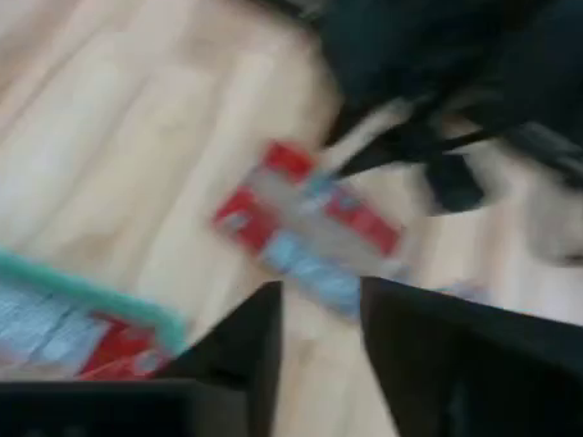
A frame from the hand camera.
Compared with the spot at pixel (x=112, y=322), is the spot at pixel (x=68, y=35) closer to the camera? (Y/N)
N.
Please determine whether the spot at pixel (x=228, y=167) is closer to the camera than the spot at pixel (x=158, y=340). (Y/N)
N.
How far off is the spot at pixel (x=68, y=35) from the spot at pixel (x=158, y=340), in inches?
The direct distance between the spot at pixel (x=158, y=340) and the spot at pixel (x=68, y=35) works out to 10.1 in.
For the log: distance between the spot at pixel (x=228, y=167) and the spot at pixel (x=112, y=322), in inches?
Straight-line distance, the spot at pixel (x=228, y=167) to the spot at pixel (x=112, y=322): 6.2 in.
Any idea how far the spot at pixel (x=92, y=185) is from the spot at pixel (x=294, y=99), in inches?
The spot at pixel (x=92, y=185) and the spot at pixel (x=294, y=99) sit about 7.7 in from each other.
Of the spot at pixel (x=297, y=213) and the spot at pixel (x=92, y=185), which sits deeper in the scene?
Looking at the spot at pixel (x=297, y=213) and the spot at pixel (x=92, y=185), the one further back is the spot at pixel (x=297, y=213).
